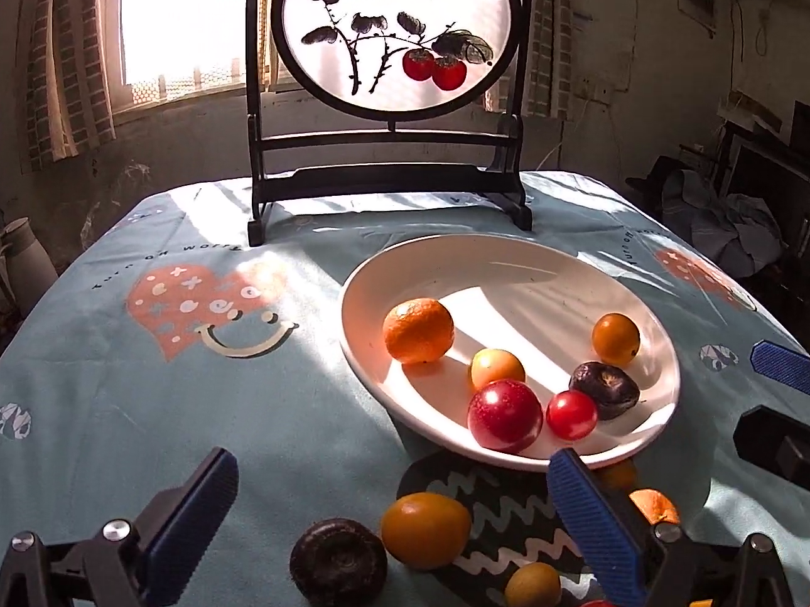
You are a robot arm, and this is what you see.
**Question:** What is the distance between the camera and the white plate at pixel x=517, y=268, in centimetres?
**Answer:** ~35.8 cm

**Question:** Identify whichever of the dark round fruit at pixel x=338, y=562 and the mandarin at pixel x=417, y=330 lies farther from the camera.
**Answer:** the mandarin

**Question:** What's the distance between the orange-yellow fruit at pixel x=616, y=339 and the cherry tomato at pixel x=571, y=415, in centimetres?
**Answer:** ~8.9 cm

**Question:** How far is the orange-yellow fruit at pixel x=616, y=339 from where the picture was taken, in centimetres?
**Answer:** ~24.5 cm

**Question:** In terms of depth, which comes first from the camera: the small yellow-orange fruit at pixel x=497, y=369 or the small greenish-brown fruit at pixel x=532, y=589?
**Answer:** the small greenish-brown fruit

